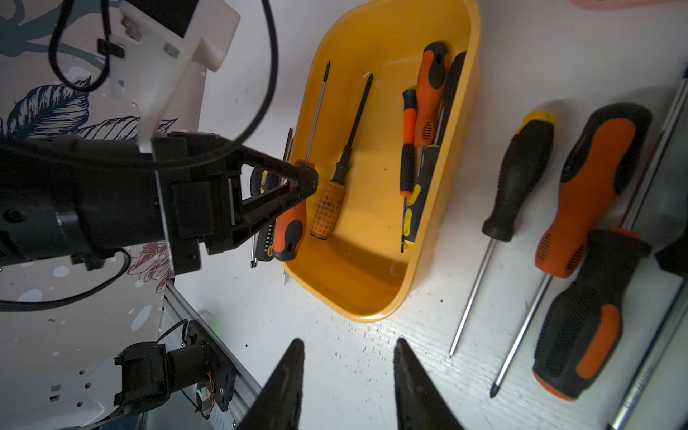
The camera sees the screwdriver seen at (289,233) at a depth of 0.21 metres.
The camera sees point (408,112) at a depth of 0.22 metres.
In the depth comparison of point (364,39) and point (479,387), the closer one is point (479,387).
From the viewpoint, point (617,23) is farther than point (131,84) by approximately 0.03 metres.
